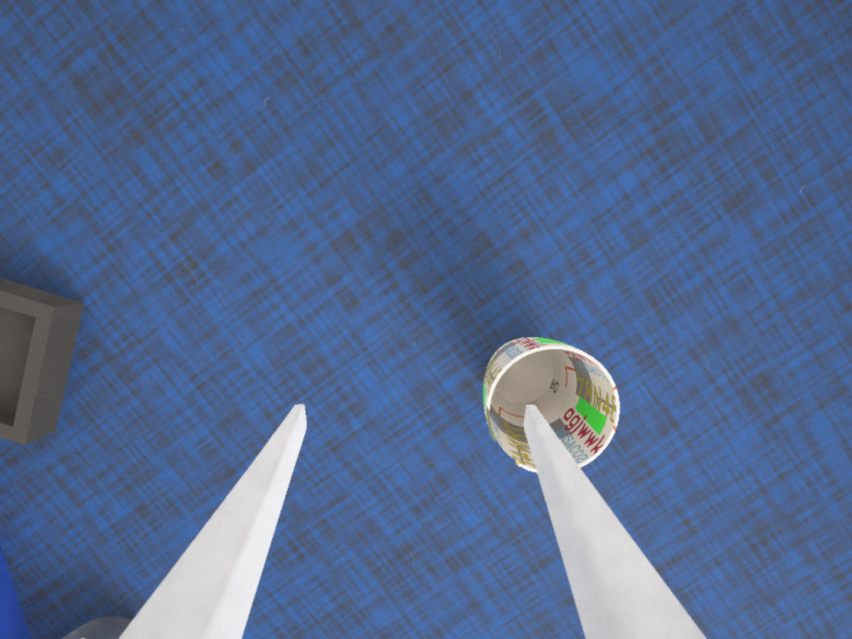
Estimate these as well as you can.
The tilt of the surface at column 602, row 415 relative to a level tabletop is 87 degrees.
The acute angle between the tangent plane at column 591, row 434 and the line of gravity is 3 degrees.
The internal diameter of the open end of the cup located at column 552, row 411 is 4.6 centimeters.
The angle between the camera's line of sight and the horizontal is 83 degrees.
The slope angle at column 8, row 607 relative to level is 90 degrees.
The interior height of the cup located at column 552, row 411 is 5.8 centimeters.
